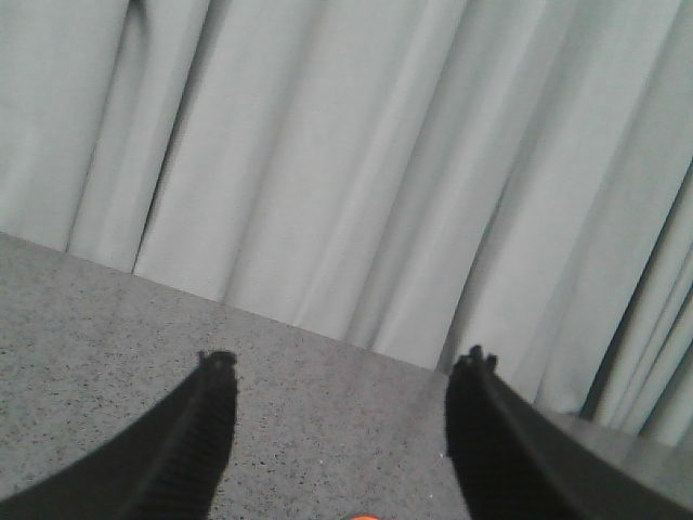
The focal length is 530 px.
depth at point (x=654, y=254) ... 739 mm
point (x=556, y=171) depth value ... 664 mm
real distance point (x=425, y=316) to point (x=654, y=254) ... 337 mm
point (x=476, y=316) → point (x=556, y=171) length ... 209 mm
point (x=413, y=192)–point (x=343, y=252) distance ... 122 mm
